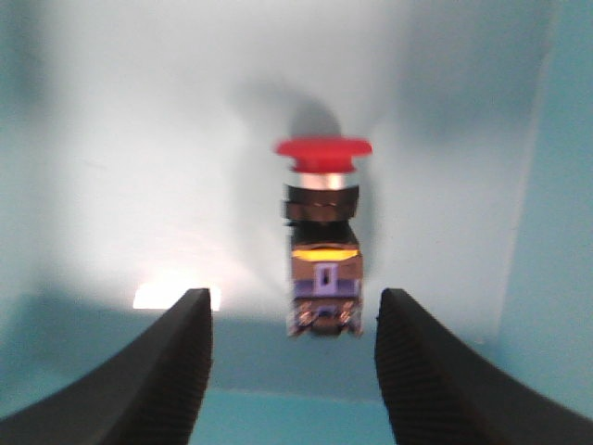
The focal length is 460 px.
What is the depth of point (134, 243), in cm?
22.2
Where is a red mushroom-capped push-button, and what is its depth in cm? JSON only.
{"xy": [318, 155], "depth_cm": 17.9}
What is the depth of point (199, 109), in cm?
20.7
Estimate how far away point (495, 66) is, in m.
0.203
